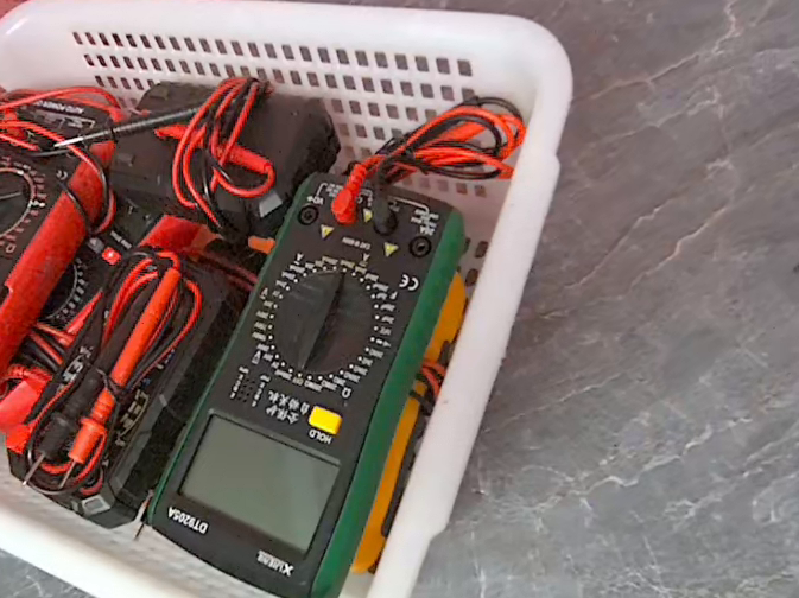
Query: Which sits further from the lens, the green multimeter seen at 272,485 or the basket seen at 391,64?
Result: the basket
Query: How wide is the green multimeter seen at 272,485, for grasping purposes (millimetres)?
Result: 81 mm
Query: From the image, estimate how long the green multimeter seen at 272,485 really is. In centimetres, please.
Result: 17 cm
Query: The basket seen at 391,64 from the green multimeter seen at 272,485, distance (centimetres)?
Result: 19 cm
